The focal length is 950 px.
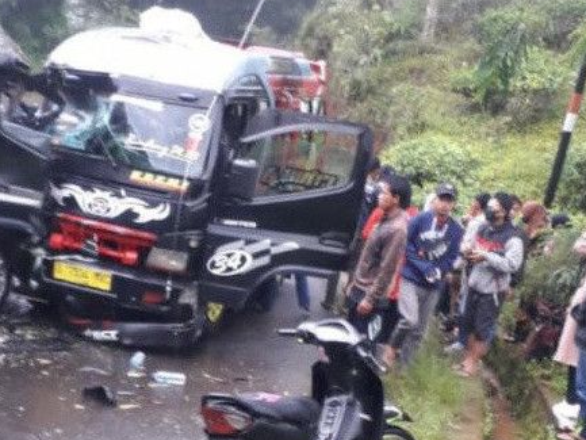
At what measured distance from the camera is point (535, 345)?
8564 millimetres

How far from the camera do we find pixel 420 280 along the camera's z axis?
781 centimetres

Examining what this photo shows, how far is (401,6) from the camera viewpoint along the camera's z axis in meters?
24.1

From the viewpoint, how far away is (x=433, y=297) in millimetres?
7916

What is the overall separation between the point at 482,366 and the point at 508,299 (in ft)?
3.48

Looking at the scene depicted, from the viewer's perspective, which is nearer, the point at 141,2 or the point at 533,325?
the point at 533,325

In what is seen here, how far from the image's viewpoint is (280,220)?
8350 millimetres

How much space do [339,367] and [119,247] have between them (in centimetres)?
343

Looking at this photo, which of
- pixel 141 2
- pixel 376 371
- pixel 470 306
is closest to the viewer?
pixel 376 371

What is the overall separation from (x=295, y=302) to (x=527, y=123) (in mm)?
8359

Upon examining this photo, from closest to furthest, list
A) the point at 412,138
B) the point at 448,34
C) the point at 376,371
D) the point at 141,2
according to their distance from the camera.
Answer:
1. the point at 376,371
2. the point at 412,138
3. the point at 448,34
4. the point at 141,2

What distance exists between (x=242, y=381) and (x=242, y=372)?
0.71 ft

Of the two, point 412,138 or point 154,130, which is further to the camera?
point 412,138

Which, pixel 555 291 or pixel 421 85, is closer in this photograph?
pixel 555 291

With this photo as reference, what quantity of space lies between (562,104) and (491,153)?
2308 millimetres

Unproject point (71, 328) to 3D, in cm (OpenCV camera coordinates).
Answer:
(-193, 94, 822)

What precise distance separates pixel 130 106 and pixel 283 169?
1566 millimetres

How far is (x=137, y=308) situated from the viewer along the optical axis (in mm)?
7942

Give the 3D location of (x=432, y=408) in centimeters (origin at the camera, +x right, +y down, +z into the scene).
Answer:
(102, 138, 712)

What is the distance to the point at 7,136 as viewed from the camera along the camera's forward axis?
7.91 meters

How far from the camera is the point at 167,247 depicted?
7809mm

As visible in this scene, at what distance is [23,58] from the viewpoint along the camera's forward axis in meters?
8.30

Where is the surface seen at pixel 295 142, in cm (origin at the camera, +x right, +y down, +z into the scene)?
(2, -72, 896)
